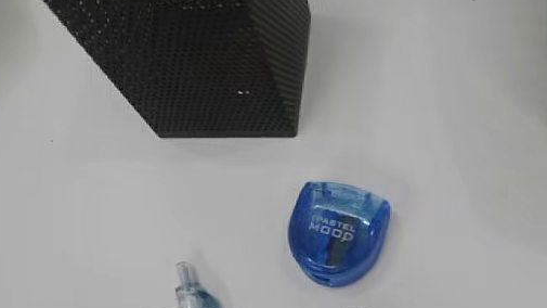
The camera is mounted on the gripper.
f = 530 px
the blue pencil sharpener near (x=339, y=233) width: 3.8 cm
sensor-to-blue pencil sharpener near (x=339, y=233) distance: 20.8 cm
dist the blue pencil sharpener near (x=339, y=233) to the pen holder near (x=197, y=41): 8.9 cm
